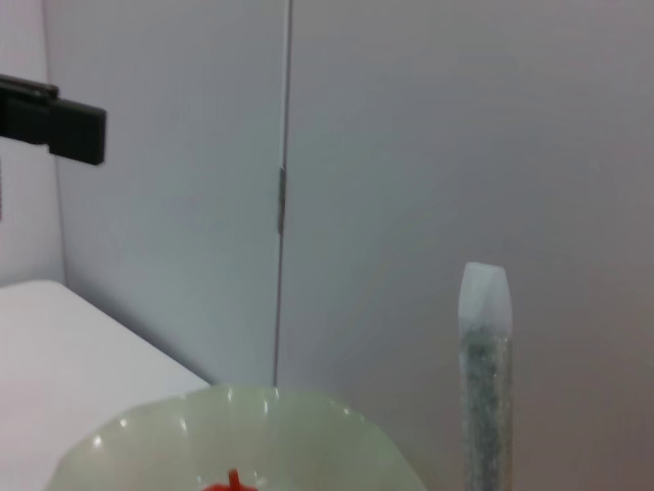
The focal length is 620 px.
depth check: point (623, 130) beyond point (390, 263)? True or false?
False
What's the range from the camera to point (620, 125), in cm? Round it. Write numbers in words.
Twenty-seven centimetres
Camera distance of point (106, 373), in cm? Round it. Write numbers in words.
Fifty-six centimetres
